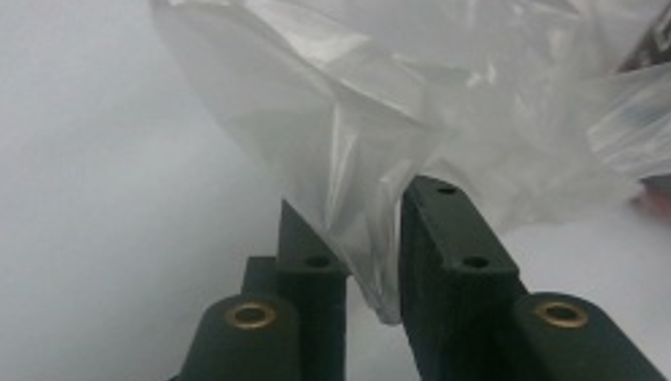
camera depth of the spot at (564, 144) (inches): 6.5
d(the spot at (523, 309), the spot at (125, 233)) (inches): 3.9
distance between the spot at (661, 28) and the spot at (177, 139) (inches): 5.2
